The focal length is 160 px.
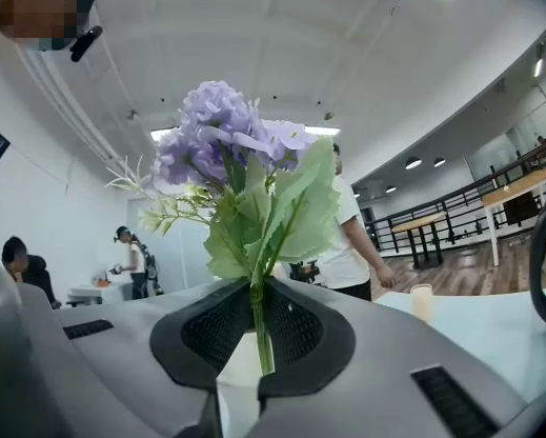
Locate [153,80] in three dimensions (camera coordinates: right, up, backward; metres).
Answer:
(-1.943, 2.251, -1.601)

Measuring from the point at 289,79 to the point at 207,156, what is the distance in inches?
132.28

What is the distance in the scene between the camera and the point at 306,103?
9.534 feet

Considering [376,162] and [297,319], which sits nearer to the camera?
[297,319]

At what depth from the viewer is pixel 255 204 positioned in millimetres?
102

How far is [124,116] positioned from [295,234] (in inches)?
151.57

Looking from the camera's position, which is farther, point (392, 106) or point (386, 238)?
point (386, 238)

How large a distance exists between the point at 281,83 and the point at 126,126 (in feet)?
10.556

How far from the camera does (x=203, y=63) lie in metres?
1.668

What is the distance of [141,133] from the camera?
2.347 meters

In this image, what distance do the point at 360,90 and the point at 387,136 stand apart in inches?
45.27

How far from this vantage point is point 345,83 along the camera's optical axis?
8.183ft

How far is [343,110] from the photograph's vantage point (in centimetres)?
309.8

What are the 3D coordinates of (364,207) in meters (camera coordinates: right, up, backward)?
(2.647, 0.275, -4.330)

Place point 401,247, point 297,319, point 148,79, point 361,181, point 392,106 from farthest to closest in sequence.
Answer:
point 361,181
point 401,247
point 392,106
point 148,79
point 297,319

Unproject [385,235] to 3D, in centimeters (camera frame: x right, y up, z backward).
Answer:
(279.3, -45.2, -359.5)

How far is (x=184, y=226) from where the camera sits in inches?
113.15

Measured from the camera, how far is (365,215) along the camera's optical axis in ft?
14.012

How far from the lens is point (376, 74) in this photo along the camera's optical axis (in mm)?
2115

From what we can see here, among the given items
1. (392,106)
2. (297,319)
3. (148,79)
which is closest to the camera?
(297,319)

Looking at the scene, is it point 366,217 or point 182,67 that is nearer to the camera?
point 182,67

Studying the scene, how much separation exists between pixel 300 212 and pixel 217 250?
6.5cm

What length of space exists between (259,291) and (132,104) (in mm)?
3685
